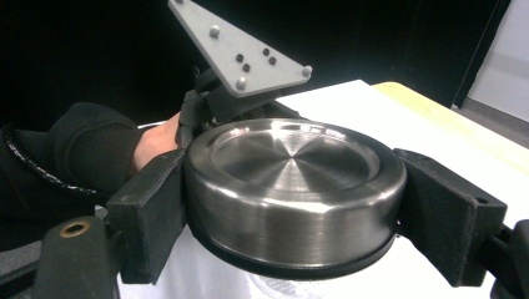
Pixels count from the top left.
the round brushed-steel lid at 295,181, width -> 62 mm
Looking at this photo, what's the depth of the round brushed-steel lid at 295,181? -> 83 mm
